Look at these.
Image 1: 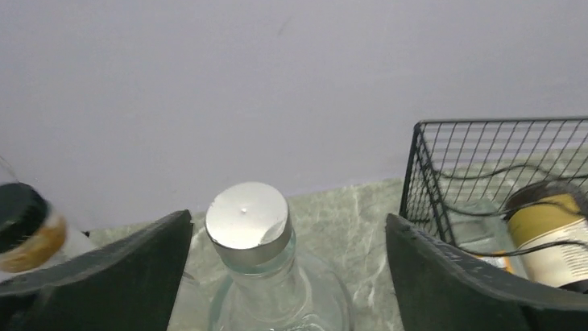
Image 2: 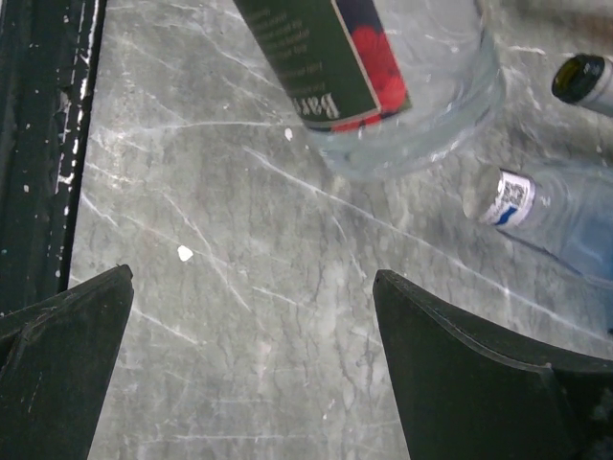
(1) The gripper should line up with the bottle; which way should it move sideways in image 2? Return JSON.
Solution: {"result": "right"}
